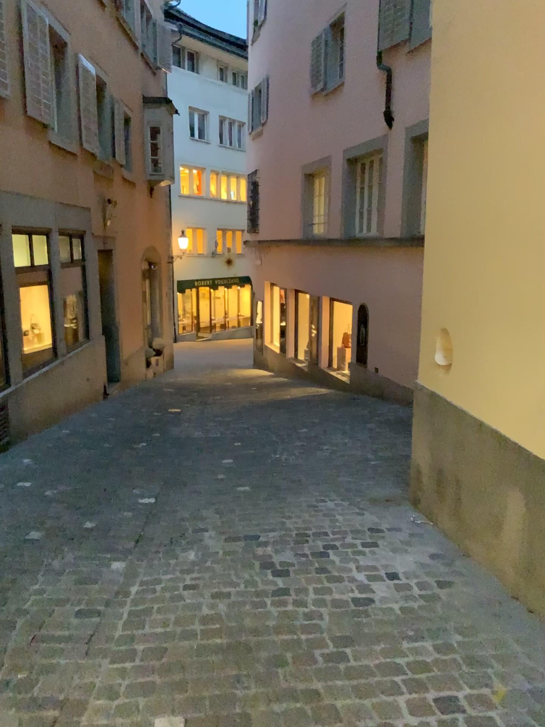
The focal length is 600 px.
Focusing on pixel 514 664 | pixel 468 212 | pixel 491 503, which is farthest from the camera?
pixel 468 212

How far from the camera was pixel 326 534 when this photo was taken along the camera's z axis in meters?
3.70

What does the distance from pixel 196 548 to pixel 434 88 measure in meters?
3.05

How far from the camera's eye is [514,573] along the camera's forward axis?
285cm

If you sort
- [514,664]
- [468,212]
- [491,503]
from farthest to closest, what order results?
[468,212]
[491,503]
[514,664]

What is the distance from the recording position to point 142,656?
8.00 ft

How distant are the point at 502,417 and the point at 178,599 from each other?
5.93 ft

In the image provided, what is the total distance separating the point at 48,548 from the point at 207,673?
1.62 metres

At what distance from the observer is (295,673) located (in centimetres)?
229

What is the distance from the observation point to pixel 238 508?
4.27 metres

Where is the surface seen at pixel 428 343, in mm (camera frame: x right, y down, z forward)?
(1007, -76, 3865)

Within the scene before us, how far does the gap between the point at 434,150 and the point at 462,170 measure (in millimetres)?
354

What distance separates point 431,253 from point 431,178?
17.4 inches

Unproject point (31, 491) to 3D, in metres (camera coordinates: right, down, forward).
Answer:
(-1.82, 1.03, 4.57)

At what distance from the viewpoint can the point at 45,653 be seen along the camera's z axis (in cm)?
246

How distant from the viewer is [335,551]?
3432 millimetres

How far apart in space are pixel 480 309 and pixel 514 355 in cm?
43

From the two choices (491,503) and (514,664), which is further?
(491,503)

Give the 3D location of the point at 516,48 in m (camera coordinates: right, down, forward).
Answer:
(1.11, -1.39, 2.72)

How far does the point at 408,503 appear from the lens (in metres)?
4.25

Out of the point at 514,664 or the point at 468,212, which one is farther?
the point at 468,212

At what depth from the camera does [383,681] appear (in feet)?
7.28

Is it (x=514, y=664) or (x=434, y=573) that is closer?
(x=514, y=664)
